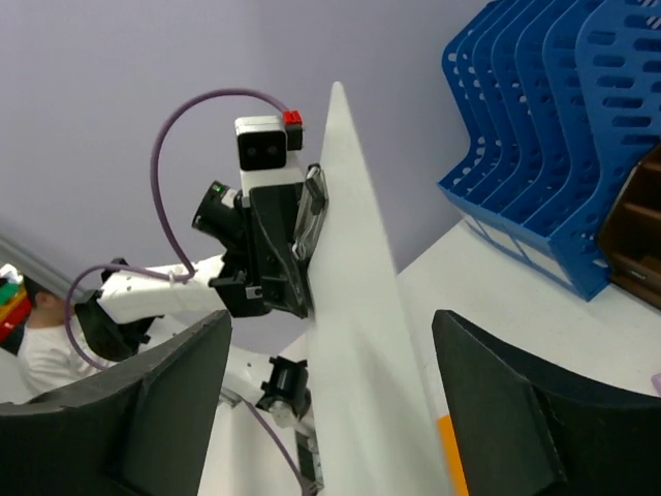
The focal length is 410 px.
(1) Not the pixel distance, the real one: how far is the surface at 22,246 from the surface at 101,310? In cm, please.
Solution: About 40.8 cm apart.
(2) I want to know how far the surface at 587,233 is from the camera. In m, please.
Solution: Estimated at 0.500 m.
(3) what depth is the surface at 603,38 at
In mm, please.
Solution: About 405 mm from the camera.
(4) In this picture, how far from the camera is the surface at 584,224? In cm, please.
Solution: Roughly 48.6 cm from the viewpoint.
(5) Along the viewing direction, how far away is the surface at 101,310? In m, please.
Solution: I'd say 0.519 m.
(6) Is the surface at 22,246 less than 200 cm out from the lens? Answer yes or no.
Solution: Yes.
